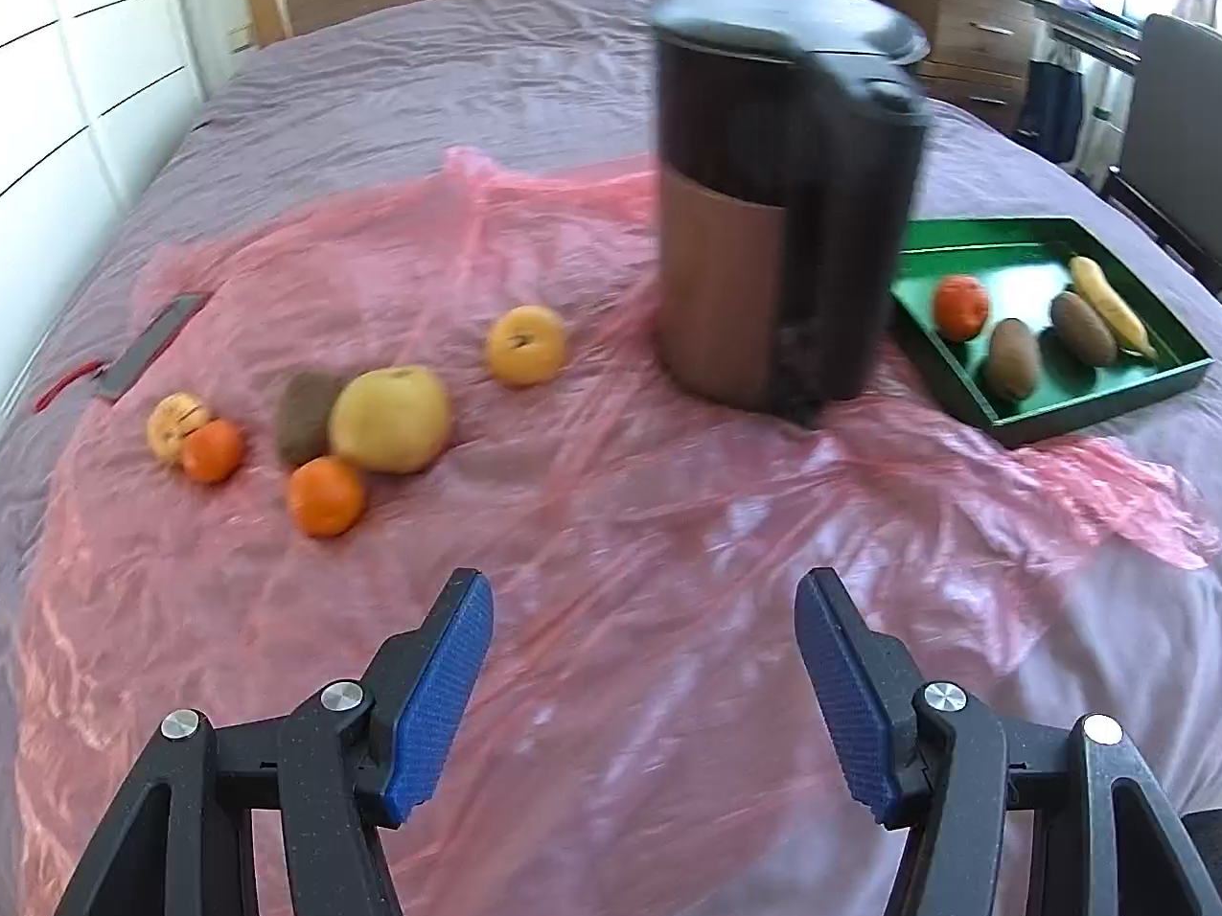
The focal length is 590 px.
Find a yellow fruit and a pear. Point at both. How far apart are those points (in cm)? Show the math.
Yellow fruit: pixel (526, 344), depth: about 36.3 cm
Pear: pixel (389, 421), depth: about 31.1 cm
Gap in the image plane: about 8.5 cm
Depth gap = 36.3 - 31.1 = 5.2 cm
Straight-line distance = sqrt(gap in the image plane^2 + depth gap^2) = sqrt(8.5^2 + 5.2^2) = 10.0 cm
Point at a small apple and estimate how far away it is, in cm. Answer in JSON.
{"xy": [176, 421], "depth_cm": 33.2}
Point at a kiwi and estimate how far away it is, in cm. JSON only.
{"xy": [306, 419], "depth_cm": 33.6}
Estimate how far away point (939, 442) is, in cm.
28.4
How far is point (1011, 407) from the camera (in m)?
0.34
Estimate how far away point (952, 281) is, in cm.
35.9
